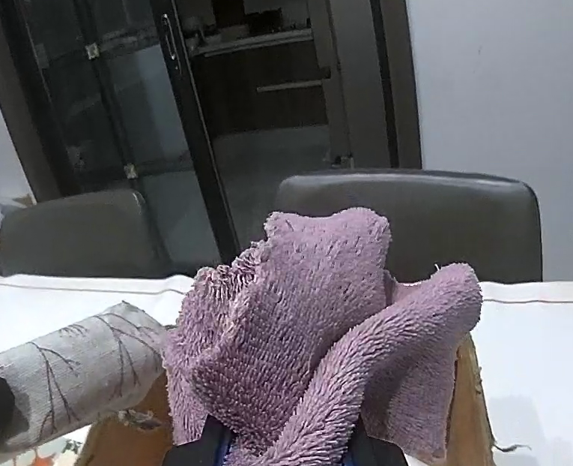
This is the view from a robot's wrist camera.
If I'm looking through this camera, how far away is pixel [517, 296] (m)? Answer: 0.495 meters
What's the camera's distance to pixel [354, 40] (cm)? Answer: 133.6 centimeters
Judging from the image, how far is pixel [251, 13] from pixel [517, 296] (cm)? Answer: 340.9 centimeters
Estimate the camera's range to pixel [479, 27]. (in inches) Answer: 41.6 inches
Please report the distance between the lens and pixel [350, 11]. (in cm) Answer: 129.7 centimeters
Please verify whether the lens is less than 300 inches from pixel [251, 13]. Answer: yes
